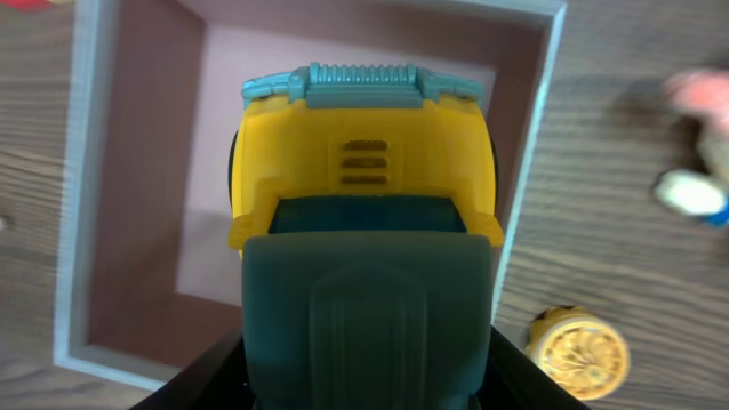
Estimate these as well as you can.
What is the depth value of the point at 501,113, in m? Reply in plain English.
About 0.199 m.

What distance is the point at 383,117 from the camera at, in m? Reply in plain English.
Somewhere near 0.067 m.

From where this photo was taken, how far away is the point at 727,208, in m? Reply in plain English.
The point at 727,208 sits about 0.208 m away.

The point at 624,250 or the point at 327,167: which one is nearer the camera? Reply in plain English.
The point at 327,167 is nearer the lens.

Compute the norm of the vector from the point at 383,117 to the point at 624,250. Measure in m. Reply in plain English.
~0.236 m

Report the point-to-point distance between the point at 553,201 and the point at 727,208. Measure in m. Reply in plain English.
Straight line: 0.088 m.

Compute the depth of the point at 553,201 in camera coordinates. Measure in m. Reply in plain English.
I'd say 0.235 m.

